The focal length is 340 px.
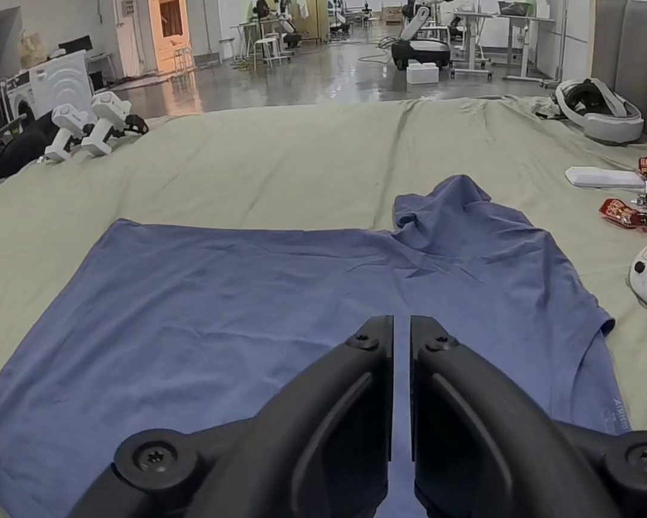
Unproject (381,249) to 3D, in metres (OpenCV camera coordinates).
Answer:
(0.070, -0.010, 0.412)

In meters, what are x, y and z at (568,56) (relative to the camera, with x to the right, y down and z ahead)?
(2.228, -1.808, 2.176)

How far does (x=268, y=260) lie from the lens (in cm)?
42.9

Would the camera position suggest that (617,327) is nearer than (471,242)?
Yes

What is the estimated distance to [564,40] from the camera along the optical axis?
7.172ft

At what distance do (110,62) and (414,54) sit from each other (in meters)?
6.49

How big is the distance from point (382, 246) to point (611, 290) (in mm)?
279

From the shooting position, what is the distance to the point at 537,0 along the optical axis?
225.3 centimetres

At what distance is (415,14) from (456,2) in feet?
2.60

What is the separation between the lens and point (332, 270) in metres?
0.40

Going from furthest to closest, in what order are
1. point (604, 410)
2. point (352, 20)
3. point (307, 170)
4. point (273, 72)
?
point (352, 20) → point (273, 72) → point (307, 170) → point (604, 410)

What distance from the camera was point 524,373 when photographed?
0.26m

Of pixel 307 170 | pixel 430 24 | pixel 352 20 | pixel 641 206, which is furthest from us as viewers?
pixel 352 20

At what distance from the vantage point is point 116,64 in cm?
575.8

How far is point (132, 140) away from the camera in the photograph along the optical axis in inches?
37.45

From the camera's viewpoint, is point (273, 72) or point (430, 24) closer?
point (430, 24)

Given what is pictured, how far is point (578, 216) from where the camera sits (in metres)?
0.39

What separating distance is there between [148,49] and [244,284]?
808.4cm

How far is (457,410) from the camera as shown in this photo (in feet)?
0.23

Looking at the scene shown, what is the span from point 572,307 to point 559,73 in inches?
139.52

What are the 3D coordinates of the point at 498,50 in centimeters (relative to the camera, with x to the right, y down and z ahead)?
(259.1, -311.5, 399.9)

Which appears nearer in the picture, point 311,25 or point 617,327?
point 617,327

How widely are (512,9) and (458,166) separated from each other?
11.372 feet
